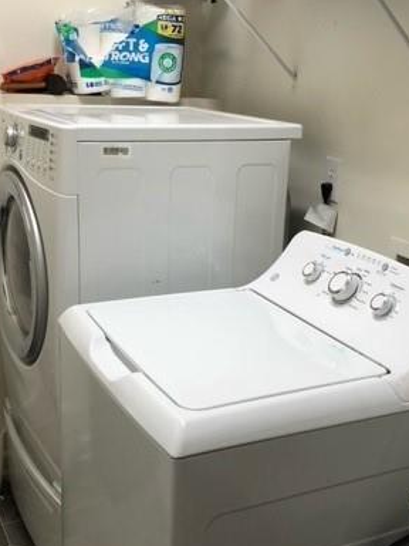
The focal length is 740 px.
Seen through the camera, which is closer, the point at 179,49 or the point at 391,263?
the point at 391,263

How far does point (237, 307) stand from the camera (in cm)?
154

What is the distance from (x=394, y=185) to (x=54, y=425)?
1000 millimetres

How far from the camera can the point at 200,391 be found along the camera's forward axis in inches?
43.9

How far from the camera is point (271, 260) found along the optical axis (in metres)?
1.94

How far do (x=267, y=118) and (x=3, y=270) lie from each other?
2.98ft

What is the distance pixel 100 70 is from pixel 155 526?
1.51 meters

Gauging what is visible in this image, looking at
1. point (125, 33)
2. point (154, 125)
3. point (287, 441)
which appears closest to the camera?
point (287, 441)

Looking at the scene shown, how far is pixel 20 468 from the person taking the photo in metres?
2.10

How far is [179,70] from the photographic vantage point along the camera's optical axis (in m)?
2.29

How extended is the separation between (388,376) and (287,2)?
1301 millimetres

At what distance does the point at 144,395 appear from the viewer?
1.11 m

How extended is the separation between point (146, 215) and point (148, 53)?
0.75 m

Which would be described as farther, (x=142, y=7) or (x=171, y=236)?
(x=142, y=7)

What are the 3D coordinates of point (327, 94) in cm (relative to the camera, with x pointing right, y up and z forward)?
(33, 48, 199)

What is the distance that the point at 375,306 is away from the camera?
138 cm

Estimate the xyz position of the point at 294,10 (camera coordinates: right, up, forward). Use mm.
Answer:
(254, 737, 2104)

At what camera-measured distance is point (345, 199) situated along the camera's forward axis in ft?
6.39

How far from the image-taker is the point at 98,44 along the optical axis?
223 centimetres

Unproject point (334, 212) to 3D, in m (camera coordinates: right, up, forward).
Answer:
(0.35, 0.16, 1.98)

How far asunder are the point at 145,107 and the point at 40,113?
1.39ft

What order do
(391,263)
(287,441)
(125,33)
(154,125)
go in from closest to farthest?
(287,441) < (391,263) < (154,125) < (125,33)

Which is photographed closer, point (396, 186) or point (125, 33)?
point (396, 186)
